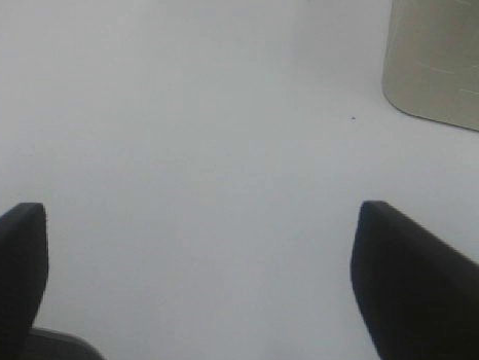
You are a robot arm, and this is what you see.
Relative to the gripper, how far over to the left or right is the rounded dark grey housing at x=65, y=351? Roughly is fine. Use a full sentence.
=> The lateral move that lines the hand up with the rounded dark grey housing at x=65, y=351 is 8 centimeters to the left.
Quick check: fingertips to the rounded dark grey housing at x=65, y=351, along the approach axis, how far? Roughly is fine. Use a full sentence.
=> The approach depth from the fingertips to the rounded dark grey housing at x=65, y=351 is about 15 centimeters.
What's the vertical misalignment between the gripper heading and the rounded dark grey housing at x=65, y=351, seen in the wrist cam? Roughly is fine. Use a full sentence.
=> In the gripper frame, the vertical correction needed to align with the rounded dark grey housing at x=65, y=351 is 19 centimeters down.
